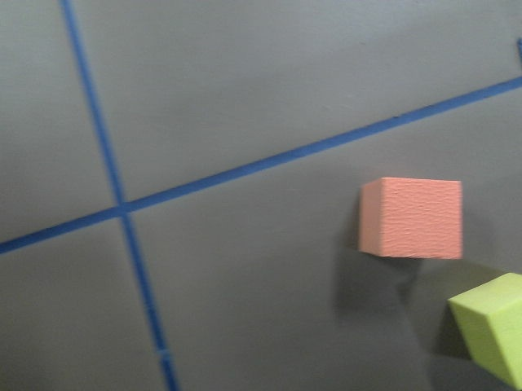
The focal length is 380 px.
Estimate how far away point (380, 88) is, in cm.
36.1
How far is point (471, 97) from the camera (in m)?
0.360
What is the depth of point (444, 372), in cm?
34.0
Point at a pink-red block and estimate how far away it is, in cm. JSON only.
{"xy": [410, 216], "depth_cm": 29.5}
